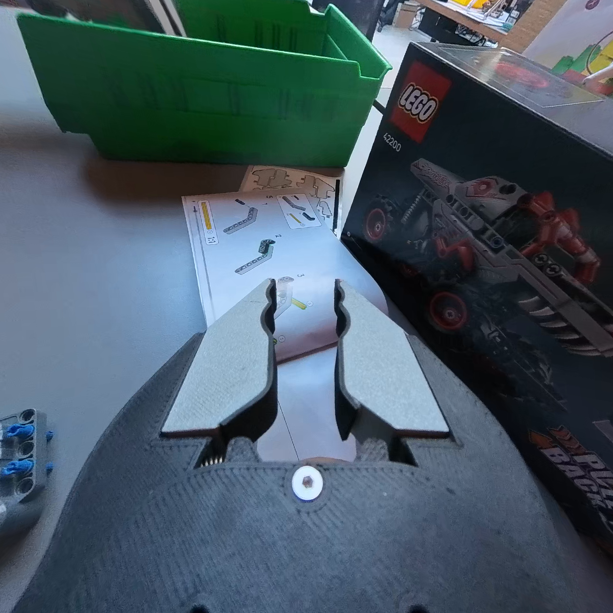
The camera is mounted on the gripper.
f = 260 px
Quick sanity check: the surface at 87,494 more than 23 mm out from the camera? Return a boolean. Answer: True
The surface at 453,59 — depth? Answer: About 13.1 cm
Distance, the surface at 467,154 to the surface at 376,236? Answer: About 8.5 cm
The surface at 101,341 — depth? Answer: About 16.7 cm
